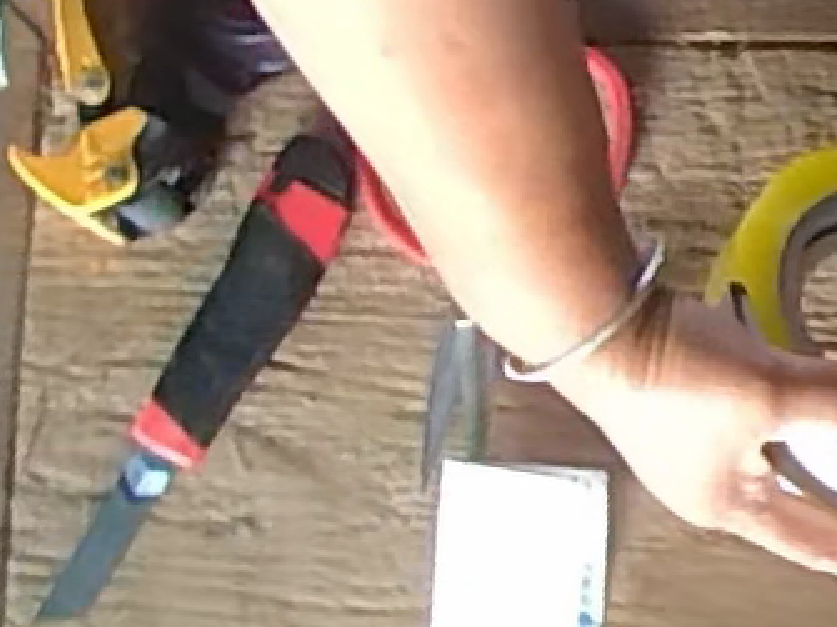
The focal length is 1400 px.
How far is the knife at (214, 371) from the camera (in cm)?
56.3
